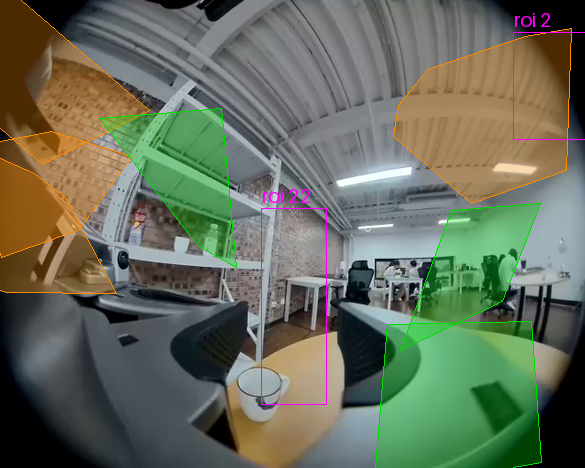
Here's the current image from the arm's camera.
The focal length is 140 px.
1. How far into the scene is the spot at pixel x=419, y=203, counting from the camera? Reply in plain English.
The depth of the spot at pixel x=419, y=203 is 8.4 feet.
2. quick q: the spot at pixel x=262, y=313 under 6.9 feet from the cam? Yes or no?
Yes
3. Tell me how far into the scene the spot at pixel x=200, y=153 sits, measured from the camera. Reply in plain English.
The camera is separated from the spot at pixel x=200, y=153 by 3.0 feet.
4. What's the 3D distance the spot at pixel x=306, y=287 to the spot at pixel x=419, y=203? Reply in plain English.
From the spot at pixel x=306, y=287 to the spot at pixel x=419, y=203 it is 10.7 feet.
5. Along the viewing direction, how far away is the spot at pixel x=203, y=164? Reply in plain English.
The scene depth at the spot at pixel x=203, y=164 is 3.5 feet.
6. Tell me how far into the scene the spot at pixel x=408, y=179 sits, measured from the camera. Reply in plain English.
The depth of the spot at pixel x=408, y=179 is 7.0 feet.
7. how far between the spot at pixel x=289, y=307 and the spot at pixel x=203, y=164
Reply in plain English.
From the spot at pixel x=289, y=307 to the spot at pixel x=203, y=164 it is 7.4 feet.
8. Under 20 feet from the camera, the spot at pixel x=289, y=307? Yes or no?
Yes
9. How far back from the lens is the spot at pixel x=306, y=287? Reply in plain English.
The spot at pixel x=306, y=287 sits 8.9 feet from the camera.
